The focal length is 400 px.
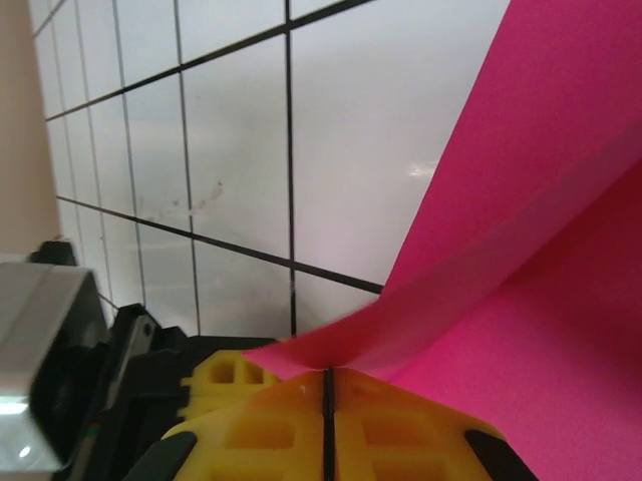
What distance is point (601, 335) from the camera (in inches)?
3.63

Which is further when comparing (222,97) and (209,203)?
(209,203)

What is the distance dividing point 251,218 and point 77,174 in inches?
13.60

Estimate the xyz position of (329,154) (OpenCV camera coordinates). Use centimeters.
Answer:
(0.3, -3.5, 15.4)

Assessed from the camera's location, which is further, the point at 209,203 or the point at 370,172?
the point at 209,203

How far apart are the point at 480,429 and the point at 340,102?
118 mm

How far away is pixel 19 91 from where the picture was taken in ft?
1.710

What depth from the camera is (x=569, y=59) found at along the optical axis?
0.303 ft

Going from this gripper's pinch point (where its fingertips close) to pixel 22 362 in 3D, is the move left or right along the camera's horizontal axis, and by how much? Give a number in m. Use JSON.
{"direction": "left", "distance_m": 0.069}

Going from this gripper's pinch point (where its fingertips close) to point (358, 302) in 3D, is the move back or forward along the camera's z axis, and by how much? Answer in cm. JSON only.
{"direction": "forward", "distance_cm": 6.2}

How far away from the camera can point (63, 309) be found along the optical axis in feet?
0.330

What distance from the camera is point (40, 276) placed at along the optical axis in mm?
104

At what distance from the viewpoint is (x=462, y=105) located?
0.113m

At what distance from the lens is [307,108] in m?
0.159

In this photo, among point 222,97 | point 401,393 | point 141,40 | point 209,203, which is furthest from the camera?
point 141,40

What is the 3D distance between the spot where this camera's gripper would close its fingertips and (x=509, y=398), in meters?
0.054

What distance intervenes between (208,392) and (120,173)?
0.258 metres

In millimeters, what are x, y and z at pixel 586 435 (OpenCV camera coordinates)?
(66, 47, 97)

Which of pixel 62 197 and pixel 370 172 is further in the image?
pixel 62 197

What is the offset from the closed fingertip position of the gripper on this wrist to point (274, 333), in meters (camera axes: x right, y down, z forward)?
(-0.026, 0.010, 0.108)

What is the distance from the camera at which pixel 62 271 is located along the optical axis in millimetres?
108

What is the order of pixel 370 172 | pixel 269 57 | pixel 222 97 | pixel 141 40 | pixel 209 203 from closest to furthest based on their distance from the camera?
pixel 370 172 < pixel 269 57 < pixel 222 97 < pixel 209 203 < pixel 141 40

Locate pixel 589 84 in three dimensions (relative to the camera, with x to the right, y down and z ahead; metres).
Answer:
(0.062, -0.037, 0.090)

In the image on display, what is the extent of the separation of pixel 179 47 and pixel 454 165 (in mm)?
190

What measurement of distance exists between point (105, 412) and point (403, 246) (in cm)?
12.1

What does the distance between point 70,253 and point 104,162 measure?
0.944 ft

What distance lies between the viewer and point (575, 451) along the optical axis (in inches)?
3.90
